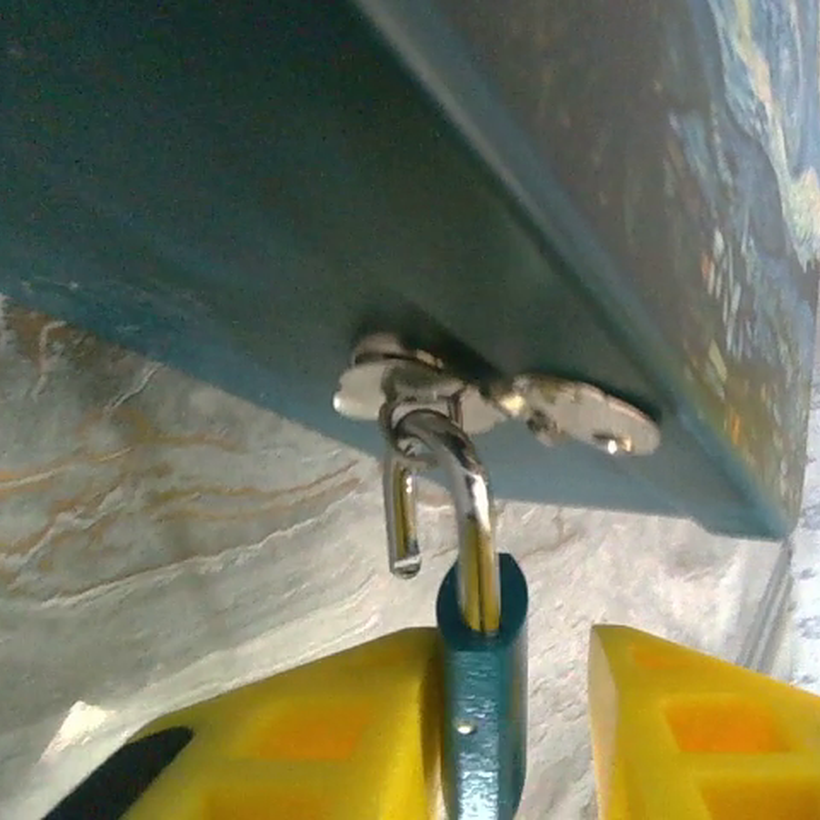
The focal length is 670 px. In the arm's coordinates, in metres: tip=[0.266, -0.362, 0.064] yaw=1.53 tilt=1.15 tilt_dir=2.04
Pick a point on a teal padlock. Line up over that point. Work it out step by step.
Teal padlock: at (480, 692)
Spot straight below the gripper: (269, 611)
Gap right in the image: about -0.022 m (as if seen from straight overhead; perspective puts the point's pixel right of the landing spot)
Gap up in the image: about 0.005 m (as if seen from straight overhead; perspective puts the point's pixel below the landing spot)
Image right, in the arm's axes = (cos(yaw), sin(yaw)) = (cos(1.53), sin(1.53)) = (0.041, 0.999)
Image up, in the arm's axes = (-sin(yaw), cos(yaw)) = (-0.999, 0.041)
Move = gap right * image right + gap up * image up = -0.022 * (0.041, 0.999) + 0.005 * (-0.999, 0.041) = (-0.006, -0.022) m
Target = tip + move = (0.266, -0.362) + (-0.006, -0.022) = (0.260, -0.384) m
Length of the move = sqrt((-0.006)^2 + (-0.022)^2) = 0.023 m
Lined up before the move (within 0.02 m)? 0.023 >= 0.02, so no
